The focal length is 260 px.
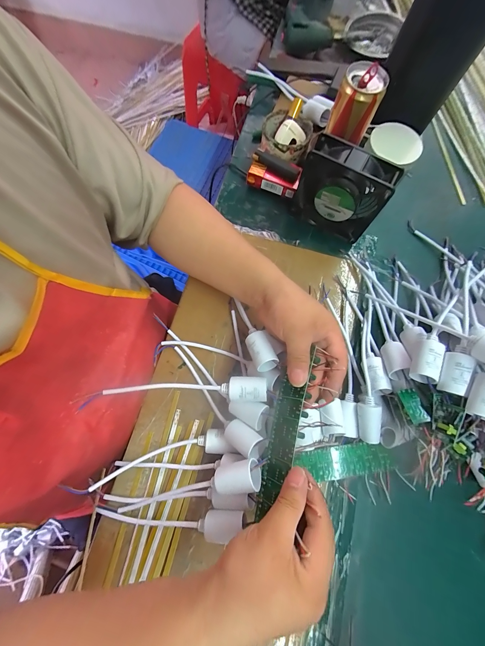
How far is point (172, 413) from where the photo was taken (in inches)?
13.48

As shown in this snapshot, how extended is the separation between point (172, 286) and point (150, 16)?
52.03 inches

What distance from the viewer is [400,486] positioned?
31.7 centimetres

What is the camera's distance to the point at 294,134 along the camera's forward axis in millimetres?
407

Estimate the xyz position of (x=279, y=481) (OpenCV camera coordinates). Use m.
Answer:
(0.037, 0.156, 0.248)

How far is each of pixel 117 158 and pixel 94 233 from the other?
3.21 inches

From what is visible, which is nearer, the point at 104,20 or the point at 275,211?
the point at 275,211

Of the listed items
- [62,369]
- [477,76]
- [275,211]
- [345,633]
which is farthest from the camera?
[477,76]

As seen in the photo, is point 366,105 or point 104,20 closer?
point 366,105

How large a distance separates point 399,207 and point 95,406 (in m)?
0.58

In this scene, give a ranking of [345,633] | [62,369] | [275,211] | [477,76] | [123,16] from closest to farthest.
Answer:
[62,369] → [345,633] → [275,211] → [477,76] → [123,16]

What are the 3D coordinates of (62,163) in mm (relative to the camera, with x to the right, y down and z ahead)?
(-140, -124, 204)

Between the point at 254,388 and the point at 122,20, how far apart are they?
176.1 cm

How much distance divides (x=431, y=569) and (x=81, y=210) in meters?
0.55

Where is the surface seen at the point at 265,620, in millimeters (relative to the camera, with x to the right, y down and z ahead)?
(16, 202, 170)

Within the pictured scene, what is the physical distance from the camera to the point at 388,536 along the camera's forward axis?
310 mm

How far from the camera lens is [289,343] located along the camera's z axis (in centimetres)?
26.8

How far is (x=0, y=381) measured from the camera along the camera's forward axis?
196 millimetres

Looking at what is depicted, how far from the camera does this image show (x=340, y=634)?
28.0 centimetres

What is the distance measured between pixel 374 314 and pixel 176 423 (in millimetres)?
323

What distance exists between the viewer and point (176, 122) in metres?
0.90

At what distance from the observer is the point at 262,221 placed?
42.4 centimetres

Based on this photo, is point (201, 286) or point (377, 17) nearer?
point (201, 286)
